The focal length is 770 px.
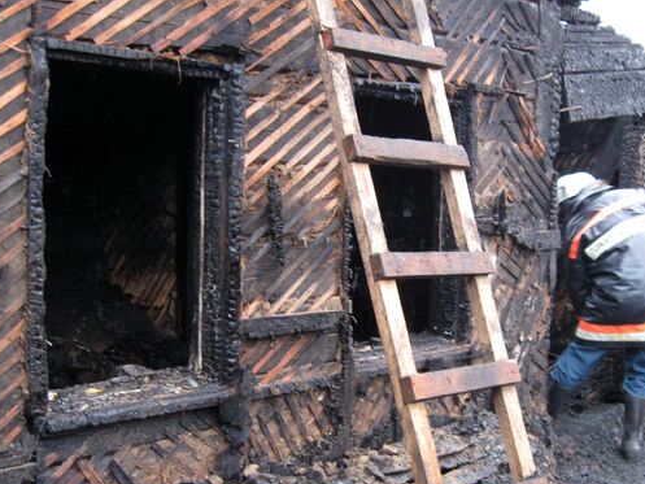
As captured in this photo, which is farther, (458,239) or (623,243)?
(623,243)

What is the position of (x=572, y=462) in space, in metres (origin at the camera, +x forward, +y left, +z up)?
(5.94, -1.97, -1.73)

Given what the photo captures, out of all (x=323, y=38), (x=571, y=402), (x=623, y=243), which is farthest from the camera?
(x=571, y=402)

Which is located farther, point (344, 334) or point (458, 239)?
point (344, 334)

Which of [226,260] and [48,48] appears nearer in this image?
[48,48]

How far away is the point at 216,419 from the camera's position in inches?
176

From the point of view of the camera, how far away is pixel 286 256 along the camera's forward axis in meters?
4.67

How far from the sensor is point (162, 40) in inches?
161

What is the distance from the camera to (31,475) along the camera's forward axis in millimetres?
3781

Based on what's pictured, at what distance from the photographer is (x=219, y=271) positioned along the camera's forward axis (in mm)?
4480

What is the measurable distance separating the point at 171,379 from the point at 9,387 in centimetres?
104

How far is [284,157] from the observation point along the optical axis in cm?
462

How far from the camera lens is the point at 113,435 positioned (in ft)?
13.4

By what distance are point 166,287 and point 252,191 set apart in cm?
356

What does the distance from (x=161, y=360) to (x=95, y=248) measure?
194cm

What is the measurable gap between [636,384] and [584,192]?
5.11ft

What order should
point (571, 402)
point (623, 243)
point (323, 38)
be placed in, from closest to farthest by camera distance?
point (323, 38) → point (623, 243) → point (571, 402)

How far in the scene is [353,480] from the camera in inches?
181

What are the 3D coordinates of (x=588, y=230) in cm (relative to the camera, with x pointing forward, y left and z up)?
(576, -203, 9)

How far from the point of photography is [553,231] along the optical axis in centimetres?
638

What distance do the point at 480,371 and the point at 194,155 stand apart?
2228 mm

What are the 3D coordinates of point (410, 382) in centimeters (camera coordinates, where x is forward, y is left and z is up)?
(317, -37, -58)

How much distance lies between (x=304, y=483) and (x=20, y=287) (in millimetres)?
1979
